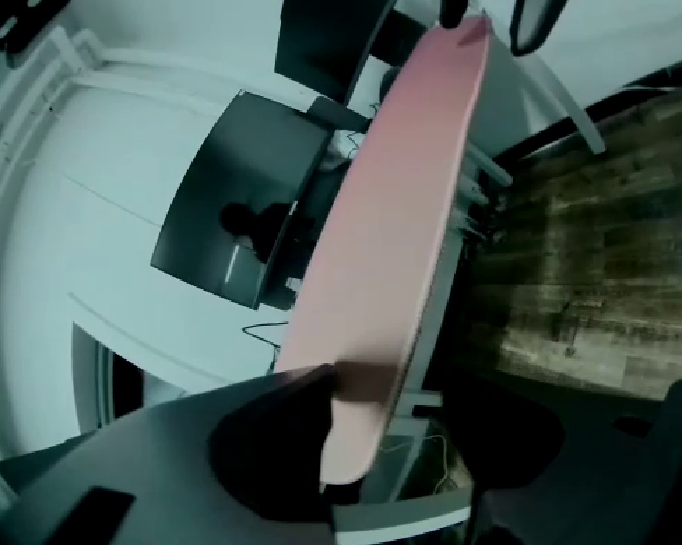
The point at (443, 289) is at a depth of 104 cm.
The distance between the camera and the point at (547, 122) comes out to 52 cm.
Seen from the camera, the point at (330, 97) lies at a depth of 64 cm.
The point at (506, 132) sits 70 cm from the camera.
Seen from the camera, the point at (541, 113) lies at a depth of 50 cm.
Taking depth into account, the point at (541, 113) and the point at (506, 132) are 20 cm apart.
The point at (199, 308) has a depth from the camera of 77 cm.
